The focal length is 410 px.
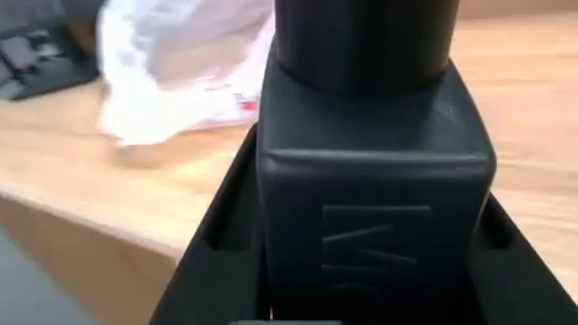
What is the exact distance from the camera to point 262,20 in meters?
0.643

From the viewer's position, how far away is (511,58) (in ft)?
1.194

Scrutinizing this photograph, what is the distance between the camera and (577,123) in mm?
274

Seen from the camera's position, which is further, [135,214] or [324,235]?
[135,214]

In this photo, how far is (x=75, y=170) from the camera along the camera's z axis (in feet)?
1.683

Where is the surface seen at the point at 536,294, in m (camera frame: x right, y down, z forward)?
(0.043, 0.023, 0.069)

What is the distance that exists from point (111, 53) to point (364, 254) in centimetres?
53.0

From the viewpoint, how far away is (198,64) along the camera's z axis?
2.053 ft

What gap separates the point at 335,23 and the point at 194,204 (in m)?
0.320

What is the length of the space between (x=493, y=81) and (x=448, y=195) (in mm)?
333

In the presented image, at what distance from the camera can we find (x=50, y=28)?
81.5 cm

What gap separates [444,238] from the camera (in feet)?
0.214

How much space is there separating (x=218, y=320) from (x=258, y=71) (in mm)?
368

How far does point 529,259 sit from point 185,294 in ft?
0.209

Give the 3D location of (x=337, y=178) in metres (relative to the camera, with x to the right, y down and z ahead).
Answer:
(0.007, 0.002, 0.059)

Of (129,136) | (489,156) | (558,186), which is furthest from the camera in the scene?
(129,136)

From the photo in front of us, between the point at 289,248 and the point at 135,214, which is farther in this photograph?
the point at 135,214

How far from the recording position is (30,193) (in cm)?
51.3

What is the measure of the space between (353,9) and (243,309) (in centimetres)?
5.1

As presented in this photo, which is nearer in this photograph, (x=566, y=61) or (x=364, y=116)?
(x=364, y=116)

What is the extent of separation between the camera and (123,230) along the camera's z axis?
0.380 m

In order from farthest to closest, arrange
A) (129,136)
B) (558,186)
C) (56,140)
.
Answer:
(56,140) → (129,136) → (558,186)

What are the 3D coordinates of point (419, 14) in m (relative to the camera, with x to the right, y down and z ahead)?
(0.020, -0.022, 0.060)
